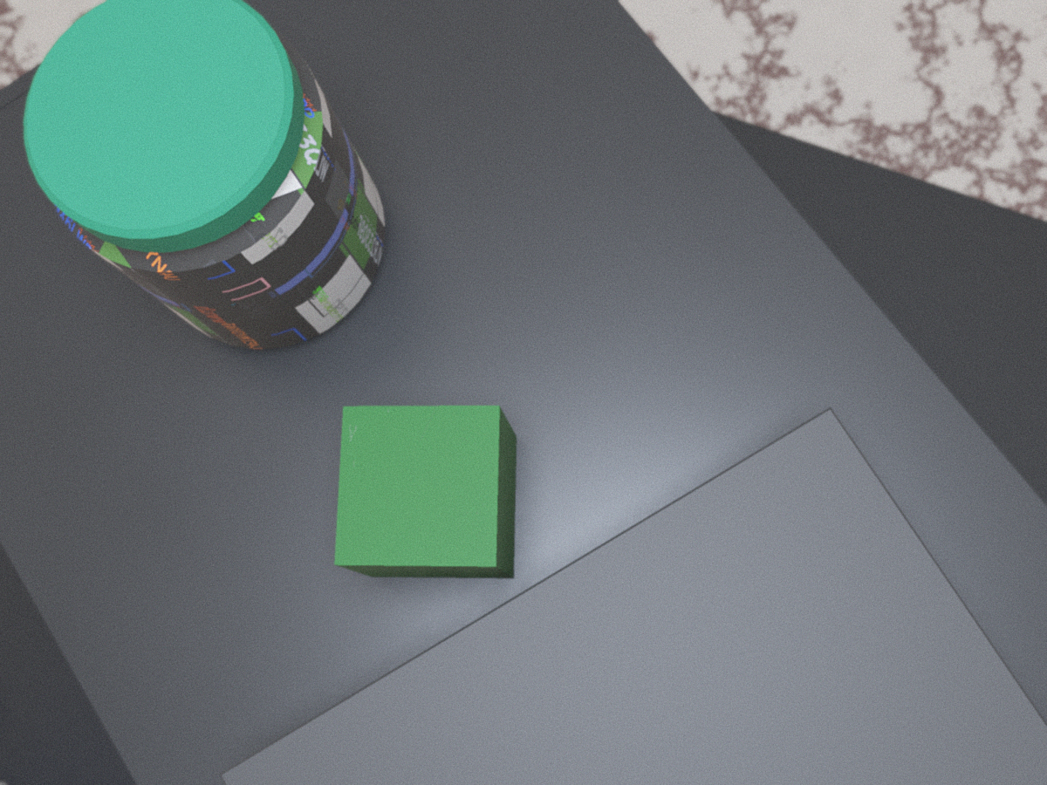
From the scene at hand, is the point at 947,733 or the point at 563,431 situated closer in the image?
the point at 947,733

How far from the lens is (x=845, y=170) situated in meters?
0.738

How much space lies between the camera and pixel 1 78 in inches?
67.20

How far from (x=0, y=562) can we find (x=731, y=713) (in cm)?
56.0

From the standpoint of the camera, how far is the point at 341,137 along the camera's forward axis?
0.369 meters

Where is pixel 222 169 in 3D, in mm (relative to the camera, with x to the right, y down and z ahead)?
(-84, -62, 321)

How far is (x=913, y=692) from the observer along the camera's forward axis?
33.6 centimetres

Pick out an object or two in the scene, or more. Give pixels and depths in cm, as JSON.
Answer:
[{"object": "jar", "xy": [206, 167], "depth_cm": 32.2}]

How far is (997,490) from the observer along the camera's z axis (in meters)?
0.387

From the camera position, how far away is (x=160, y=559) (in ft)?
1.349

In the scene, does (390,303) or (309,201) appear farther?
(390,303)

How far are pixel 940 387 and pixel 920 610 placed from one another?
9.1cm

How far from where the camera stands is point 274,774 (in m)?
0.349

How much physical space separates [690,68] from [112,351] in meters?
1.302

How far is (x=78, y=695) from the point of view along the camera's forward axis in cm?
71.1

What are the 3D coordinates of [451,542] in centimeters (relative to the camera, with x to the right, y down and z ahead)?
(-2.2, 4.6, 35.1)

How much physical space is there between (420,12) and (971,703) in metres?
0.316

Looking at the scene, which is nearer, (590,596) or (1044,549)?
(590,596)
